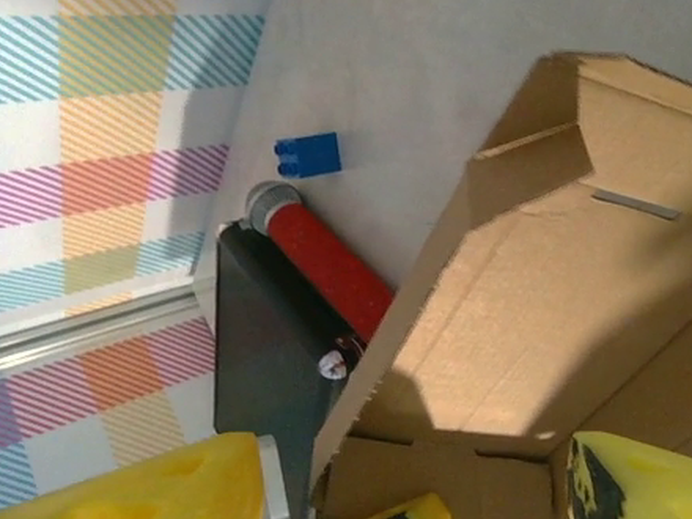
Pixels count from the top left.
(1) How far from the tips of my gripper is the paper box at 633,228? Roughly is fine.
Solution: 168 mm
(2) Side of the blue block at 313,154 with respect to the end effector: left or right?
Solution: left
